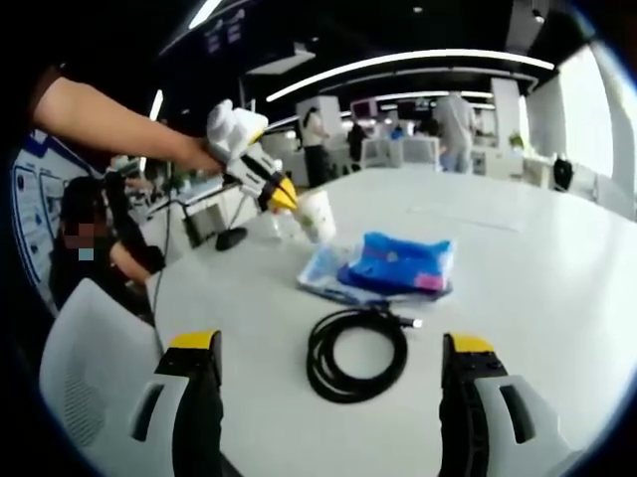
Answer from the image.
Comparing closeness to the camera, which of these claims is accurate: the white strip at <330, 74> is nearer or the paper cup at <315, 218> is nearer? The paper cup is nearer
With a gradient filter shading the upper part of the frame, which of the paper cup at <315, 218> or the white strip at <330, 74> receives heavier shading? The white strip
Towing the paper cup at <315, 218> and the white strip at <330, 74> away from the lens together, is the white strip at <330, 74> the trailing one? No
